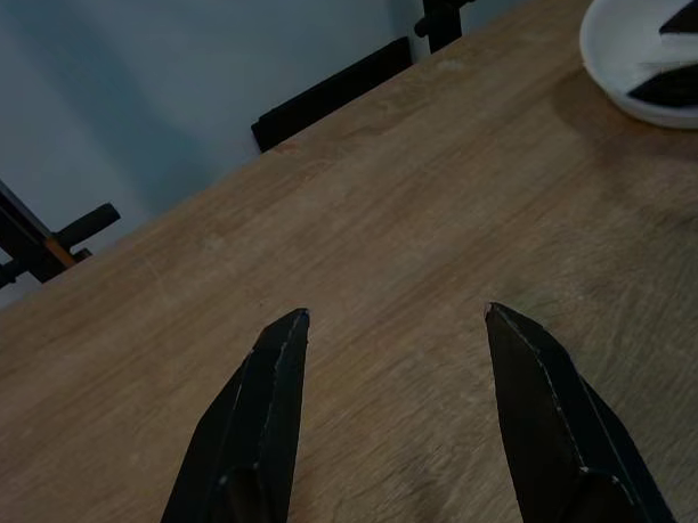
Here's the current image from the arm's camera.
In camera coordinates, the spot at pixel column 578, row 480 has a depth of 2.5 in.
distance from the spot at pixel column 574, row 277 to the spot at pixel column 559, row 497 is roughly 8.1 in
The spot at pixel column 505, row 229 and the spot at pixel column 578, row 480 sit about 9.5 in from each other.
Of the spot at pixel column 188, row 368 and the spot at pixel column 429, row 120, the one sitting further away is the spot at pixel column 429, row 120.
